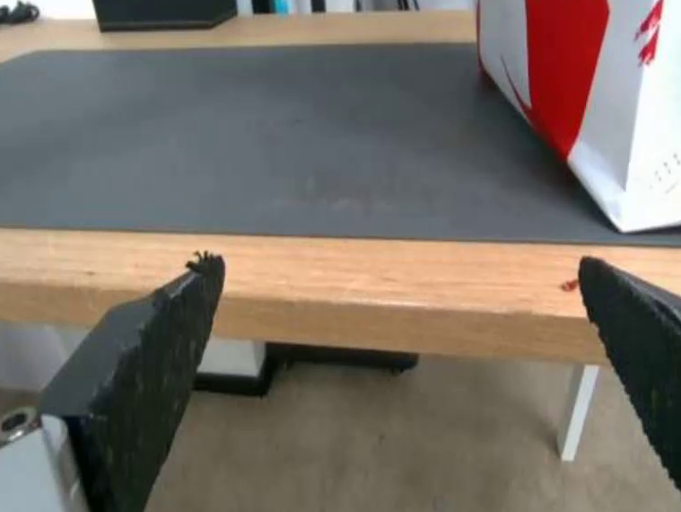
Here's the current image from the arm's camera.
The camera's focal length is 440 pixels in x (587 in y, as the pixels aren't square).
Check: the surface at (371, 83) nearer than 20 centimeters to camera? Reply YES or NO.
NO
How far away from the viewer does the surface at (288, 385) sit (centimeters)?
Around 127.0 centimeters.
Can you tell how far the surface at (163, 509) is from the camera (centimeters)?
About 102.6 centimeters.
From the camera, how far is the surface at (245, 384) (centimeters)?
Maybe 125.0 centimeters.
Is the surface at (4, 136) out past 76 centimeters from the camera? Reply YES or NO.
NO
